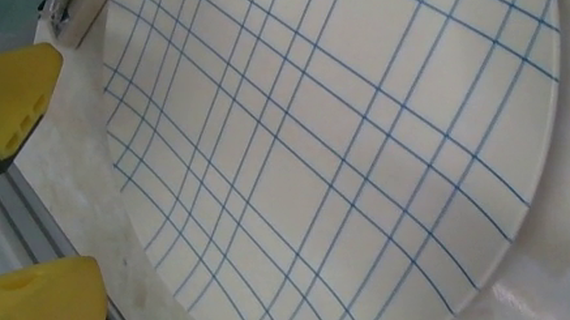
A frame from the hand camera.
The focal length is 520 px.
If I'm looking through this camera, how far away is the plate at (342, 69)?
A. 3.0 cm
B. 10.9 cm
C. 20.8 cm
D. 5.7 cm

C. 20.8 cm

